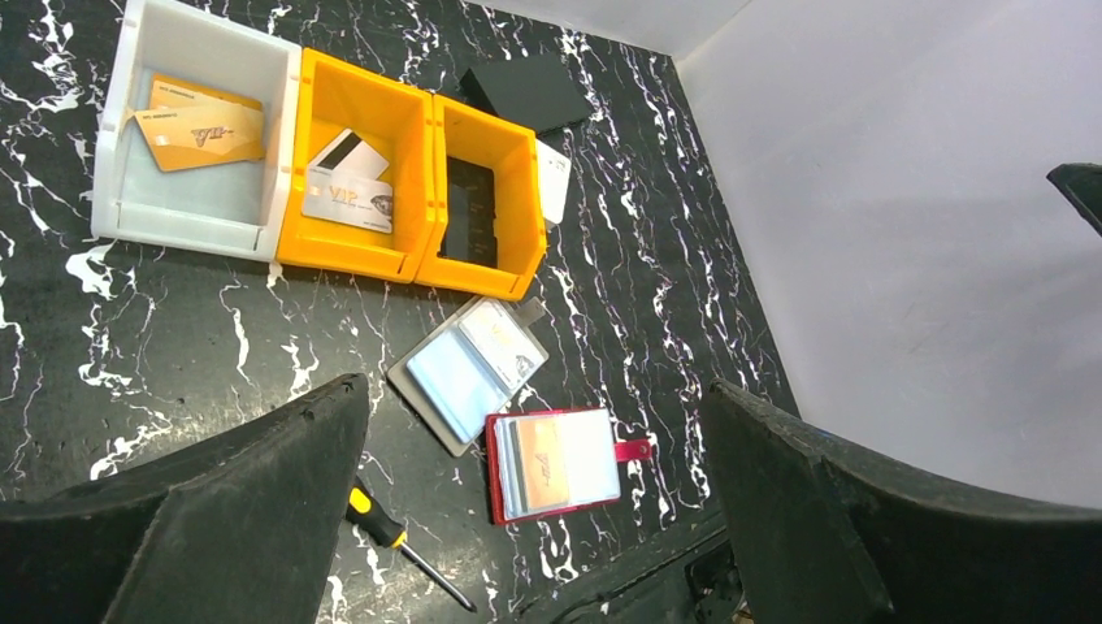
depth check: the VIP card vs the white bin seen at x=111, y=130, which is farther the VIP card
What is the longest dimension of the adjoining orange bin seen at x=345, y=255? approx. 181 millimeters
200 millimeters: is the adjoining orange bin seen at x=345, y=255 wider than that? nope
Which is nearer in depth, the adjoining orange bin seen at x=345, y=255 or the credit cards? the adjoining orange bin
